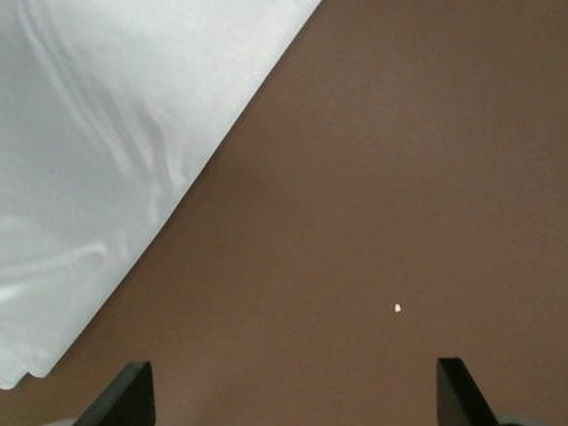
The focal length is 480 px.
Q: Estimate the real-world distance between point (559, 167) and the cloth at (75, 126). Tell me briefly.
A: Looks like 57.3 cm.
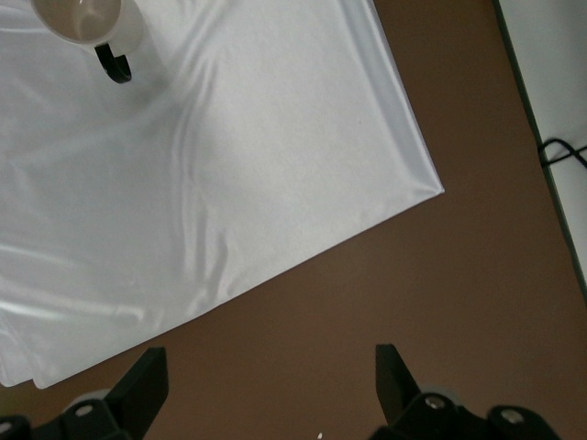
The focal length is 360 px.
Q: Estimate the real-world distance between the cloth at (203, 183) and the mug at (87, 18). Tell me briefly.
A: Looks like 24.6 cm.
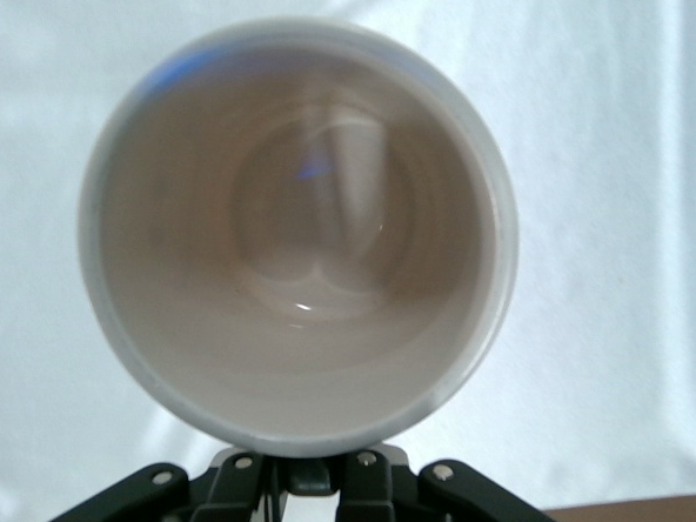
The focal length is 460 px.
Q: Estimate the real-world distance between the cloth at (627, 268) and the mug at (299, 233). Tell me briefly.
A: Looks like 22.6 cm.
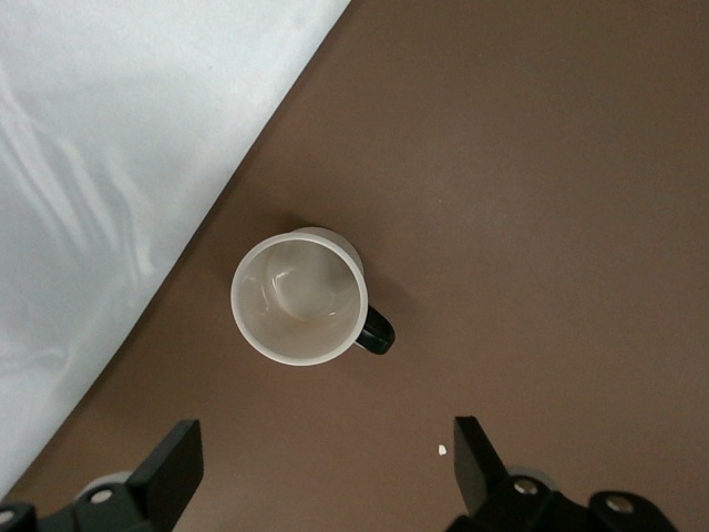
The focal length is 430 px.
Q: Estimate the real-world distance between the mug at (300, 293) and the cloth at (112, 145). Tell me briefly.
A: Looks like 20.4 cm.
